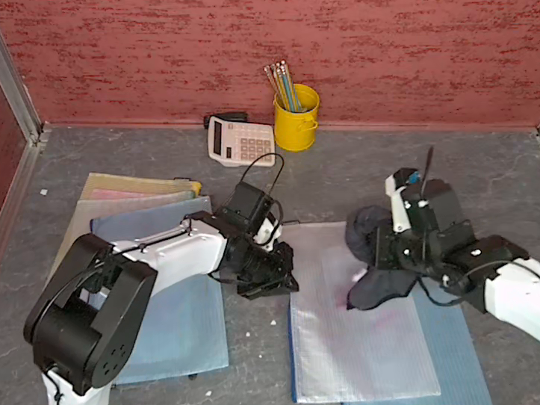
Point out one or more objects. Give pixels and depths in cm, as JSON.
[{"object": "yellow mesh document bag", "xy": [112, 184], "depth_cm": 113.3}, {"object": "yellow pen cup", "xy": [295, 130], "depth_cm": 114.7}, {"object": "coloured pencils bundle", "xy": [290, 99], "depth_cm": 113.3}]
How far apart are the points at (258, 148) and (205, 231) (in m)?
0.499
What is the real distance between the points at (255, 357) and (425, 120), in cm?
68.1
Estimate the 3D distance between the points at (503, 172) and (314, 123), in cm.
42.1
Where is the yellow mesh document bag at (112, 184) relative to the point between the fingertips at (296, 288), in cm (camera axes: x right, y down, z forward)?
-37.6, -17.9, 19.4
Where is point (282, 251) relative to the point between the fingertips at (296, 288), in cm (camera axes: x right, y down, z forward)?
-2.7, -7.5, -7.3
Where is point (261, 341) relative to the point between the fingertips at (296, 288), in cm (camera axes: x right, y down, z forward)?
-6.2, 8.6, -2.2
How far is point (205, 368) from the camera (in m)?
0.870
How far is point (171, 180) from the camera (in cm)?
112.8
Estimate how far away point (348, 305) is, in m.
0.900
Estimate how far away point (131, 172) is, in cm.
115.2
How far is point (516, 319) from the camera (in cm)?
56.8
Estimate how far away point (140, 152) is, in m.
1.192
